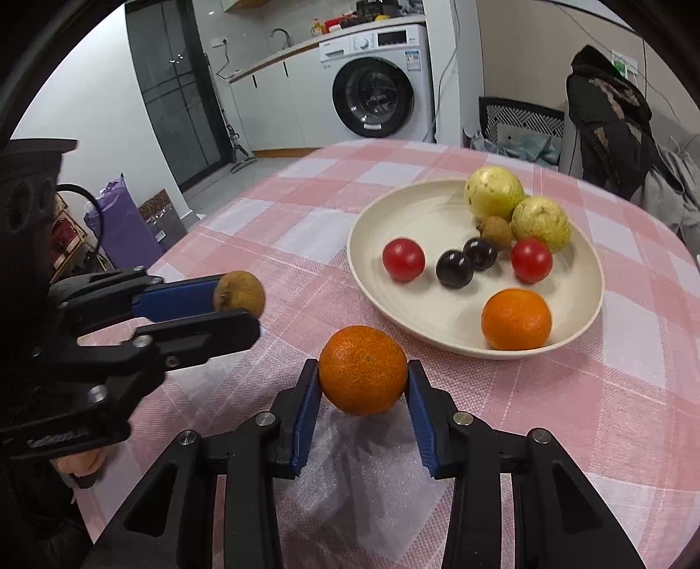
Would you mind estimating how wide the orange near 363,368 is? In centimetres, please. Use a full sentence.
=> The estimated width of the orange near 363,368 is 3.8 cm.
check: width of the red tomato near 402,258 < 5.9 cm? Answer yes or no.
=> yes
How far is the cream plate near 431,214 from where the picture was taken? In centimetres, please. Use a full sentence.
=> From the lens, the cream plate near 431,214 is about 23.9 cm away.
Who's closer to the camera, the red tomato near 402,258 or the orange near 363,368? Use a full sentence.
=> For the red tomato near 402,258 versus the orange near 363,368, closer to the camera is the orange.
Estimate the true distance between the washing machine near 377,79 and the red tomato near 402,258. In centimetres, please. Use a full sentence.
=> The straight-line distance between the washing machine near 377,79 and the red tomato near 402,258 is 156.7 cm.
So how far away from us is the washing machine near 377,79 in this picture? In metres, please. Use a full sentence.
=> The distance from the camera to the washing machine near 377,79 is 1.133 m.
